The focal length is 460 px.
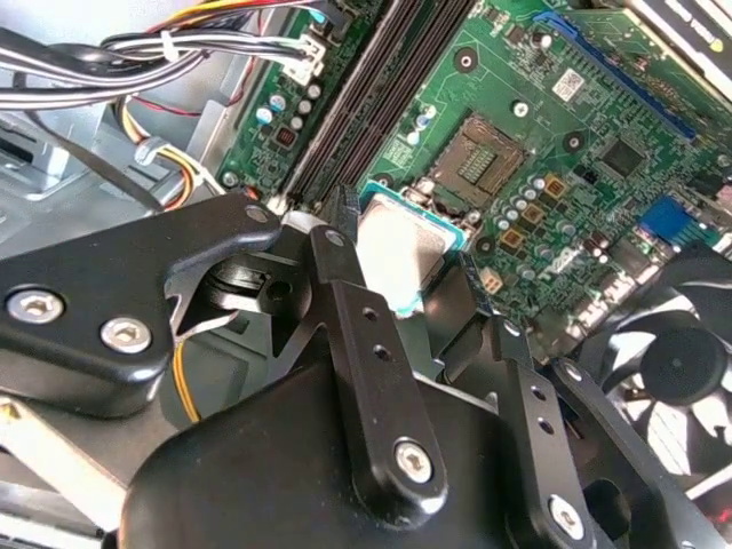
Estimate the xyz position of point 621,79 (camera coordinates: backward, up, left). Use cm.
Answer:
(-21.8, 9.3, -12.5)

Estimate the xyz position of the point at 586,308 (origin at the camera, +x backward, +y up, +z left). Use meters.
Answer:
(-0.294, -0.024, -0.145)

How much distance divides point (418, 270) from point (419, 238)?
0.040 ft

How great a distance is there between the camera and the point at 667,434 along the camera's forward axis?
0.636ft

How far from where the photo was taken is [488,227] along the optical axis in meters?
0.270

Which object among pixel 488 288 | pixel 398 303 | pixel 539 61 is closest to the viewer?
pixel 398 303

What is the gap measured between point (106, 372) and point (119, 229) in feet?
0.106

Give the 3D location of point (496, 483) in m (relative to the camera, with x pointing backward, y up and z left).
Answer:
(-0.078, -0.037, -0.023)

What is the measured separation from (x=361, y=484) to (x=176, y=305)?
0.169 feet

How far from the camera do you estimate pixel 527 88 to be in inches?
9.06

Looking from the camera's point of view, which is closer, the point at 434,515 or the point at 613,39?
the point at 434,515

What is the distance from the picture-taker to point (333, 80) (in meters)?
0.223

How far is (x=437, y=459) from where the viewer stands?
0.067 metres

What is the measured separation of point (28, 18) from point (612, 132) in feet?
0.995

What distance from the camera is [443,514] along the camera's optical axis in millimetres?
67

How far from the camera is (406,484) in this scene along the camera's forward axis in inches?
2.38

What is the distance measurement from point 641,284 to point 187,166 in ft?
0.786

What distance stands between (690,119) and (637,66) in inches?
2.10

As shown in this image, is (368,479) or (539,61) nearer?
(368,479)

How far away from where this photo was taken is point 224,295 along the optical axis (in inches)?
4.19

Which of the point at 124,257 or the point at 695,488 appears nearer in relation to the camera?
the point at 124,257

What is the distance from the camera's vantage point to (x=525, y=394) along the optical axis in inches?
3.71

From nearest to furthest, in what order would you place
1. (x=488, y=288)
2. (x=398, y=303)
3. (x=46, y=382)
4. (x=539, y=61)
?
(x=46, y=382)
(x=398, y=303)
(x=539, y=61)
(x=488, y=288)
